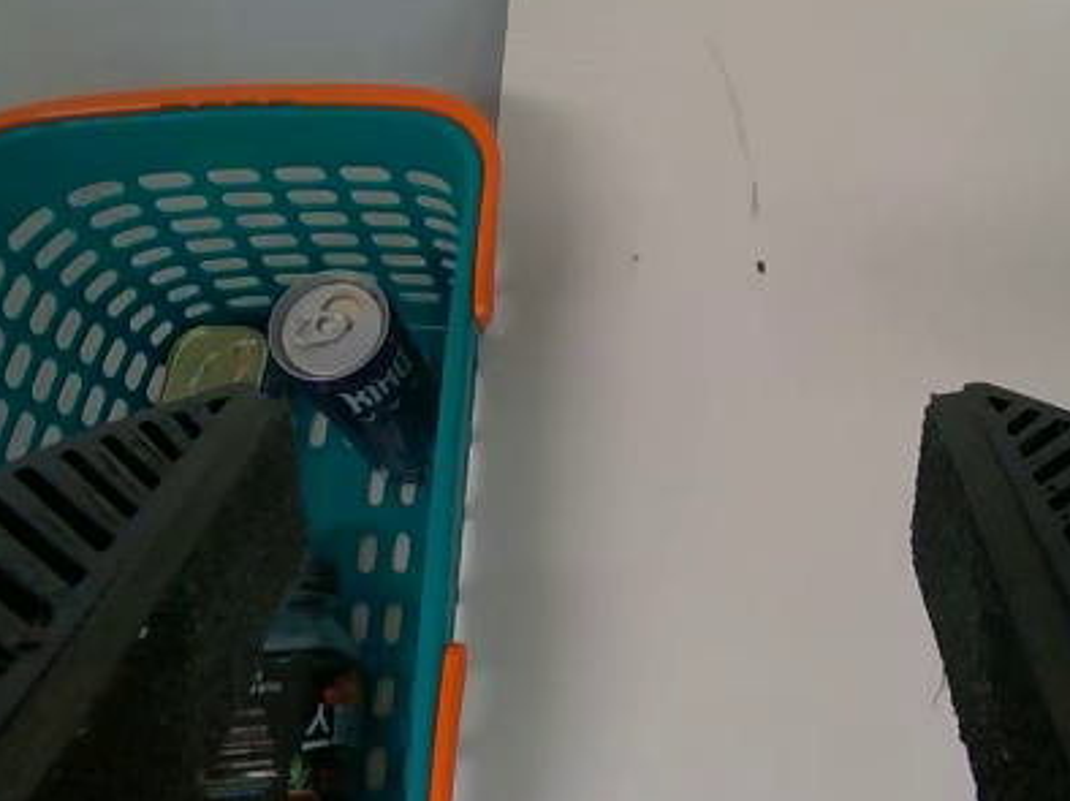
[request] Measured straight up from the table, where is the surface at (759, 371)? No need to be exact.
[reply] about 0 mm
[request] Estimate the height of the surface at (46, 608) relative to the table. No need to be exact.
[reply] about 353 mm
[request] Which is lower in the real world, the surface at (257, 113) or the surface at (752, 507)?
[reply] the surface at (752, 507)
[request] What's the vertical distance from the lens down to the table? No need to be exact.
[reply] about 435 mm
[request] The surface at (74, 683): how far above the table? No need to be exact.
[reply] about 358 mm
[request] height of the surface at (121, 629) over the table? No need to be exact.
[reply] about 354 mm
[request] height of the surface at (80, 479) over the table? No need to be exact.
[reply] about 343 mm
